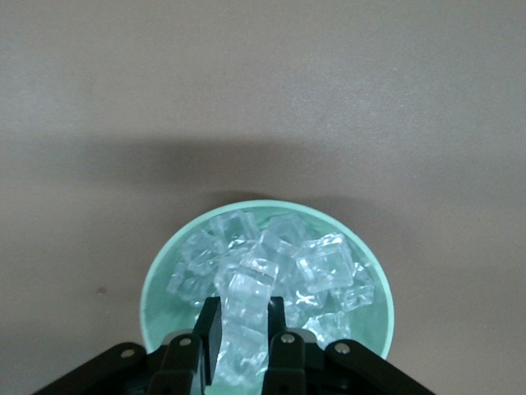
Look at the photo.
Q: Q: Based on the wrist camera image, which vertical direction must the end effector shift to point directly at the bowl at 157,281?
A: up
Q: Does the end effector have to travel left to line up with the bowl at 157,281?
A: yes
